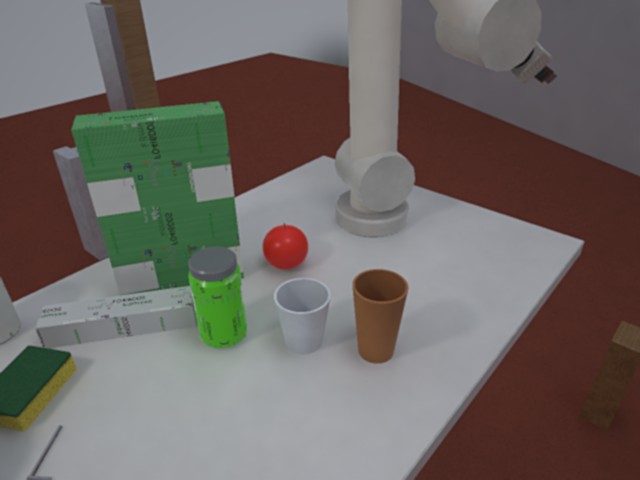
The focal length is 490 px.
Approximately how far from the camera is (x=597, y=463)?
4.945 feet

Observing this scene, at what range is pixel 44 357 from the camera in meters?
0.600

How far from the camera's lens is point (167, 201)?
2.214ft

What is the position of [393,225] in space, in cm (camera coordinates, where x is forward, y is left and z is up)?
(87.0, -12.9, 2.6)

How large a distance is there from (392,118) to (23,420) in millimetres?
644

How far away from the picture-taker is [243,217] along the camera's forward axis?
94.3 centimetres

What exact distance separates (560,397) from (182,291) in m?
1.528

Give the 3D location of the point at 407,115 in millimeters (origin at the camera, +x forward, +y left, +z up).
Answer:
(4248, -752, 1070)

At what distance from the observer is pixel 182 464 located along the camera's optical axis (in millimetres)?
512

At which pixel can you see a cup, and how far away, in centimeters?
(378, 315), 57.2 centimeters

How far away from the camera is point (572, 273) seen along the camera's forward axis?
7.610 feet

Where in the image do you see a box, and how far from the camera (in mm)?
[116,317], 651 mm

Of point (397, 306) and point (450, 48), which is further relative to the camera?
point (450, 48)

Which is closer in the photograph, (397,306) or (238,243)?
(397,306)

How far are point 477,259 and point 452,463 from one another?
3.168 ft

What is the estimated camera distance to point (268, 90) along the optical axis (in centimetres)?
494.0

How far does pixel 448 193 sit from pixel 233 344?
101.19 inches

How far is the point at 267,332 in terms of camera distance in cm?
67.6
